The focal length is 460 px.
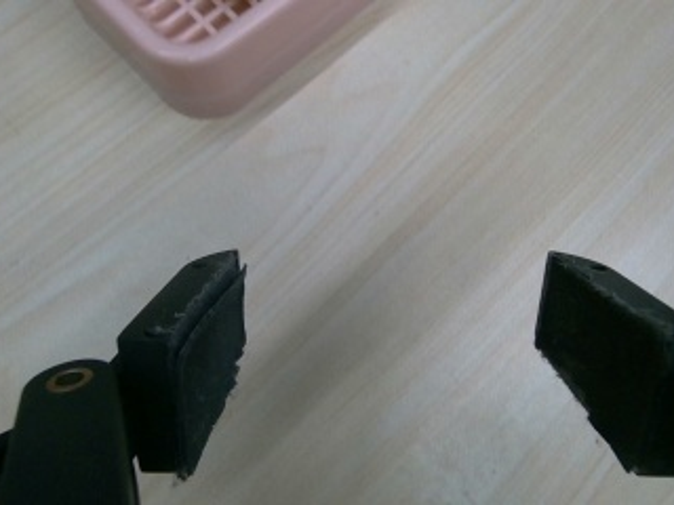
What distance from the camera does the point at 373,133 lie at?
0.179 m

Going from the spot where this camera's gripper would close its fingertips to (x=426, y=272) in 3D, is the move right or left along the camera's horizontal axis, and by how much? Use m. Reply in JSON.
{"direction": "right", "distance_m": 0.019}

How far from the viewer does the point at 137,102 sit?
17.7 centimetres

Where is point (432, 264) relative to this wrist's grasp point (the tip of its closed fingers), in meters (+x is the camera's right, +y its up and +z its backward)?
(0.022, 0.002, -0.057)

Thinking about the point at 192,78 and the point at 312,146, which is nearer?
the point at 192,78

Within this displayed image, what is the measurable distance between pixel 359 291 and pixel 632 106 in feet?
0.467

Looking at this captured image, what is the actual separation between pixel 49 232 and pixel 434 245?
0.140m

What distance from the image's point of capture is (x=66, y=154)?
0.561ft

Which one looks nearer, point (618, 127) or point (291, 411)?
point (291, 411)

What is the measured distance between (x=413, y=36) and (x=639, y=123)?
0.102m

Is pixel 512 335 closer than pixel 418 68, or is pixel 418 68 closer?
pixel 512 335

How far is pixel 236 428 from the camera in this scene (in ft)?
0.506

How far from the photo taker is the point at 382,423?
0.157m

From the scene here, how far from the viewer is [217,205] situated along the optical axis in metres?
0.170

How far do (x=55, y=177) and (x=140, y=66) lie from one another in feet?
0.168

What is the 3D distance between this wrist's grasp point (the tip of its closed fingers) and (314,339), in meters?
0.059

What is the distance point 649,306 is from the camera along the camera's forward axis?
0.238ft

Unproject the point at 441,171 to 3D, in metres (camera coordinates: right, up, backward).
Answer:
(0.041, 0.032, -0.177)

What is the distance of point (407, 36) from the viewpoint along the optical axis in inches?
7.46

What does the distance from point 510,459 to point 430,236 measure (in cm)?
8.4

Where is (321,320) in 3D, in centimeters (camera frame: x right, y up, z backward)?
(-0.5, -2.4, -16.3)

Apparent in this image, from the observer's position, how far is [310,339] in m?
0.161

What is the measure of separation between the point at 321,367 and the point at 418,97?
11.2 cm

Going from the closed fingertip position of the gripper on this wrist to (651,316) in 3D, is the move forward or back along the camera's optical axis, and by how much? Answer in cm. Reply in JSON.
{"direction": "back", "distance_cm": 4.2}

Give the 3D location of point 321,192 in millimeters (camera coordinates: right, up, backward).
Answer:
(-6, 23, -173)
